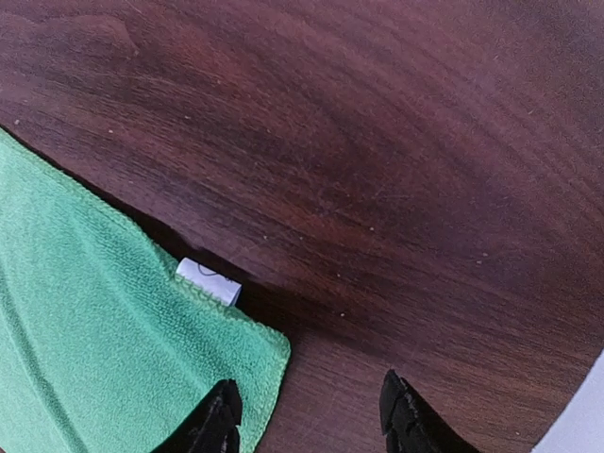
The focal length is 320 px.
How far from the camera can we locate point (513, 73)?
108mm

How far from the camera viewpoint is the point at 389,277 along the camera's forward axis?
0.392 feet

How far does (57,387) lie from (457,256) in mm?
233

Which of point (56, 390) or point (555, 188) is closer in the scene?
point (555, 188)

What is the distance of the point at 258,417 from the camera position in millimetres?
129

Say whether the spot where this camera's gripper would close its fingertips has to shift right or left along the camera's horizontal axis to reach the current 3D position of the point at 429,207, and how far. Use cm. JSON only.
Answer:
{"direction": "right", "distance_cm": 4.5}

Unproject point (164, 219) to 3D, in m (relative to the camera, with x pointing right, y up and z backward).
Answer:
(-0.058, 0.002, -0.122)

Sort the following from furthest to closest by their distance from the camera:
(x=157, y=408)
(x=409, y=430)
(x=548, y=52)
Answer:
(x=157, y=408) > (x=548, y=52) > (x=409, y=430)

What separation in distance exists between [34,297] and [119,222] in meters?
0.08

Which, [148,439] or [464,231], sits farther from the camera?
[148,439]

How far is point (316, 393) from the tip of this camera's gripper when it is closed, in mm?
39

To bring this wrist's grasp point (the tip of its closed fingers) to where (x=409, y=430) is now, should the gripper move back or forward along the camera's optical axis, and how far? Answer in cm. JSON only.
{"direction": "back", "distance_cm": 2.1}

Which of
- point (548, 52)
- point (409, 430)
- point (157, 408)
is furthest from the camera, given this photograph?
point (157, 408)

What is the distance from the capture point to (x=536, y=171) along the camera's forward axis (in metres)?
0.11

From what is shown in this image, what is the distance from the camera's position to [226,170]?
0.12 metres

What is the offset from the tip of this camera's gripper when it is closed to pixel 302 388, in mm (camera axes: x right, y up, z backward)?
(-3, -16, -35)

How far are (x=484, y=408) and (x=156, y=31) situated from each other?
0.24 m

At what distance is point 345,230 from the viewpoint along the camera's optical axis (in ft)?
0.39

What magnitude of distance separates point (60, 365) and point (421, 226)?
0.674ft

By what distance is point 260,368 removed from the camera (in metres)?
0.13

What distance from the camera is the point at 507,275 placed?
0.383 ft

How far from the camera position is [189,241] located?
0.12m

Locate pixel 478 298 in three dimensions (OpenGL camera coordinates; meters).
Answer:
(0.072, -0.031, -0.118)

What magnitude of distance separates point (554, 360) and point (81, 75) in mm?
277

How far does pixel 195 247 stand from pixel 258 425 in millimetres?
88

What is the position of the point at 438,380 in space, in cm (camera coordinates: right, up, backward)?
(5.9, -7.0, -12.3)

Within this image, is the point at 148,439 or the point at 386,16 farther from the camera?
the point at 148,439
